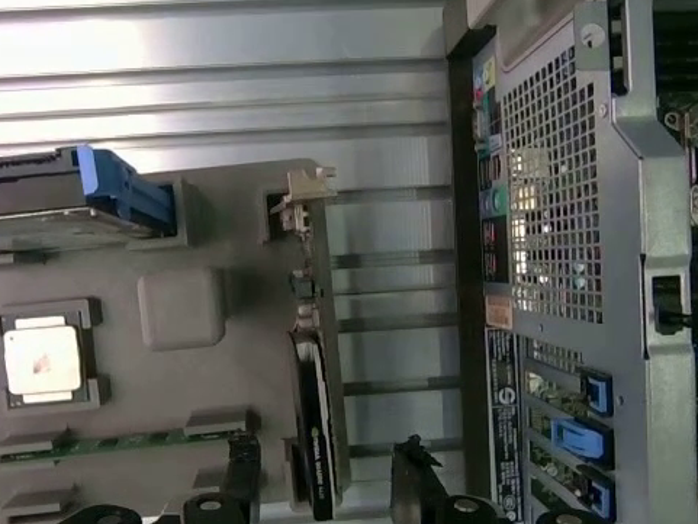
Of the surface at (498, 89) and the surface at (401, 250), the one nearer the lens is the surface at (498, 89).
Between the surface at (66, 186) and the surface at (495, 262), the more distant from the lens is the surface at (495, 262).
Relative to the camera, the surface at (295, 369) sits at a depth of twenty-eight centimetres.
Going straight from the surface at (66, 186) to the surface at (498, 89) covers twenty-two centimetres.
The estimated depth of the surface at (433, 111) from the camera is thirty-six centimetres.
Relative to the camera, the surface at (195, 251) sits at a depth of thirty-four centimetres.
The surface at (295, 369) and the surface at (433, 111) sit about nineteen centimetres from each other.
